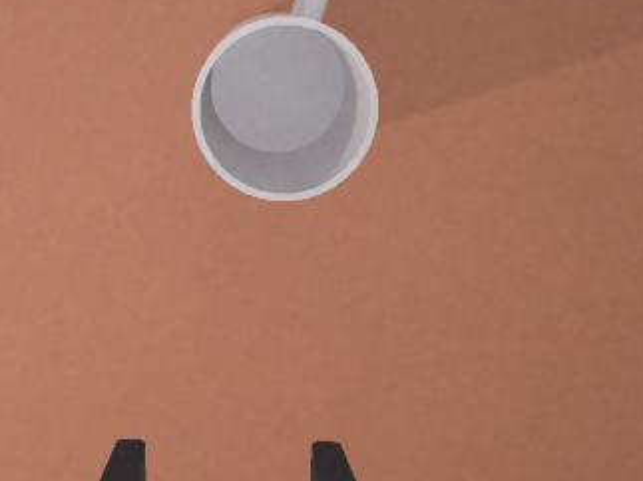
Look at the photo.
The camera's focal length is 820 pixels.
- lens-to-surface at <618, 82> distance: 43cm
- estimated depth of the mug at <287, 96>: 41cm
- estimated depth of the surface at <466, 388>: 47cm
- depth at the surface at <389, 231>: 44cm
